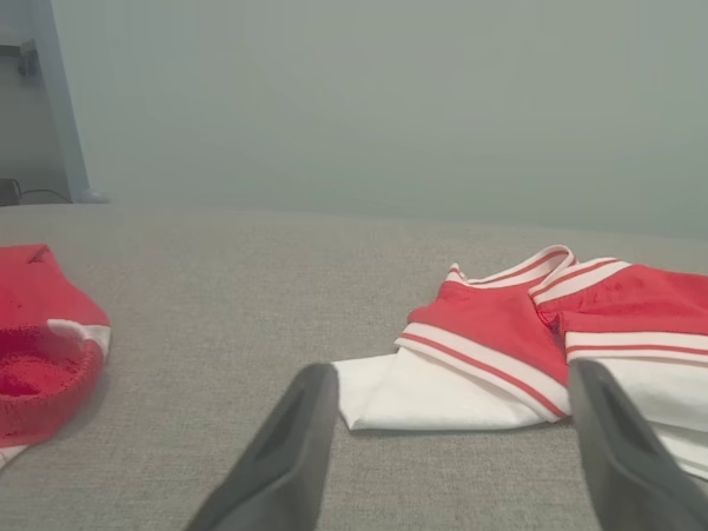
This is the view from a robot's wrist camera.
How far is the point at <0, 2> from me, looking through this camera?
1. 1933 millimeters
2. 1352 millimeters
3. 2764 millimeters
3
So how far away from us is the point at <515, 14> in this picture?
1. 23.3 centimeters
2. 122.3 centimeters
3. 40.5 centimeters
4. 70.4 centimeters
4
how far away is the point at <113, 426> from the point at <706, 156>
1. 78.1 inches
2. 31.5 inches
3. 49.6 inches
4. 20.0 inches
2
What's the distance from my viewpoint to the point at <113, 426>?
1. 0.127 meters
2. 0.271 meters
2
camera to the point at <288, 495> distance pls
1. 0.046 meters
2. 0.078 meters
2
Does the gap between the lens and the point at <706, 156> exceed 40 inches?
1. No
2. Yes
1
